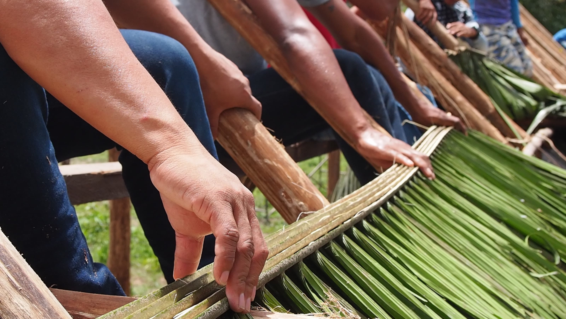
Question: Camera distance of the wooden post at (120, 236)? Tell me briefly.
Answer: Close to 2.01 metres.

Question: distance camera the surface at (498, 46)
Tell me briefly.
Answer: I'd estimate 2.66 metres.

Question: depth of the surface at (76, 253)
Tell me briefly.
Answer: Looks like 1.10 metres.

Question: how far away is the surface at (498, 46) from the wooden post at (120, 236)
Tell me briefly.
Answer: About 1.43 metres.

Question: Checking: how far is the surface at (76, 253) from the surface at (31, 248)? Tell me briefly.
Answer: roughly 0.06 metres

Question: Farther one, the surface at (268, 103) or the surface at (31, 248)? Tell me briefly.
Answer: Looks like the surface at (268, 103).

